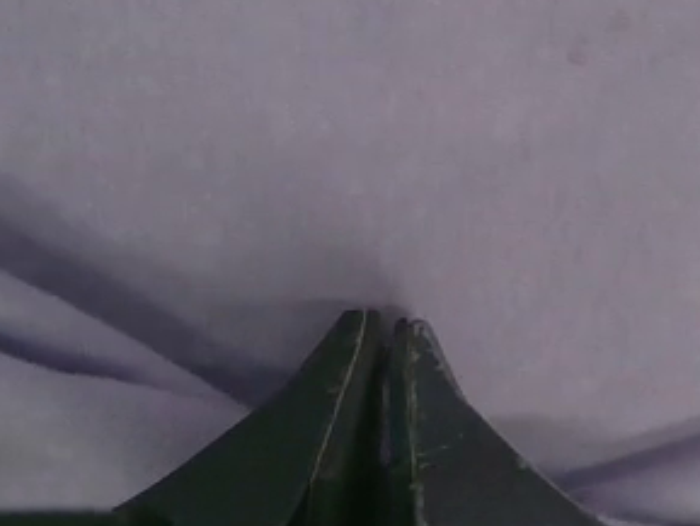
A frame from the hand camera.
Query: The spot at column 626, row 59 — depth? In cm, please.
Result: It's roughly 14.3 cm from the lens.
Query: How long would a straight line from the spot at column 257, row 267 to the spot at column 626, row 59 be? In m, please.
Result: Straight line: 0.066 m.
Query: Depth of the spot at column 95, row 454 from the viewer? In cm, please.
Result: The camera is 14.4 cm from the spot at column 95, row 454.
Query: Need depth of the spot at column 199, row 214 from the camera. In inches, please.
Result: The spot at column 199, row 214 sits about 5.7 in away.
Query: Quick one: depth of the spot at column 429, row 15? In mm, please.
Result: That's 139 mm.
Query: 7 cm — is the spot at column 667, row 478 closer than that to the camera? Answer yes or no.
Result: No.
